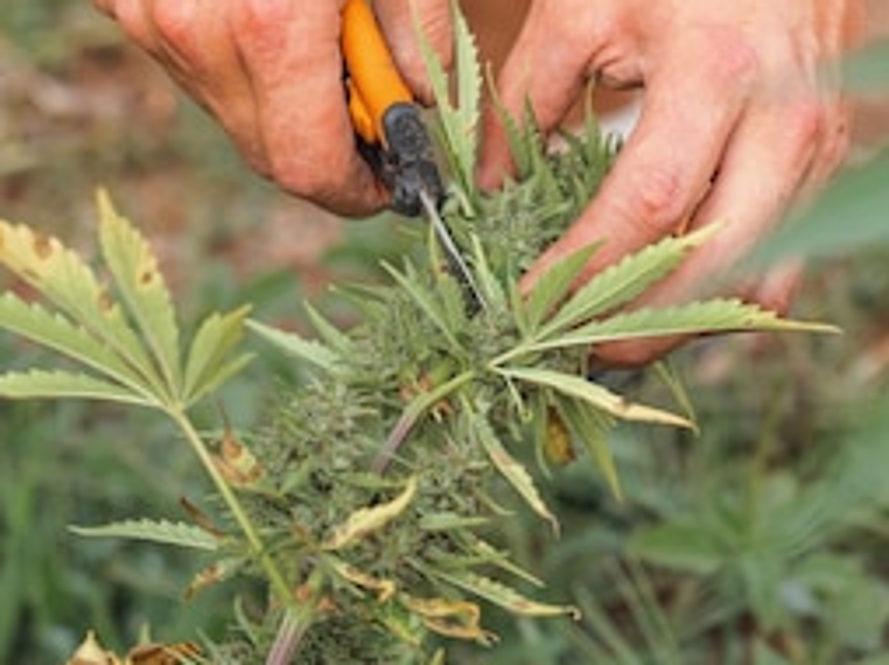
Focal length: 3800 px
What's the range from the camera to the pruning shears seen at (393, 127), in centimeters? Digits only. 128.3
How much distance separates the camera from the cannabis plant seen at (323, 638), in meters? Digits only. 1.165
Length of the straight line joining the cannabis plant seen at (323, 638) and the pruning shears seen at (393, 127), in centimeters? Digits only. 20.3
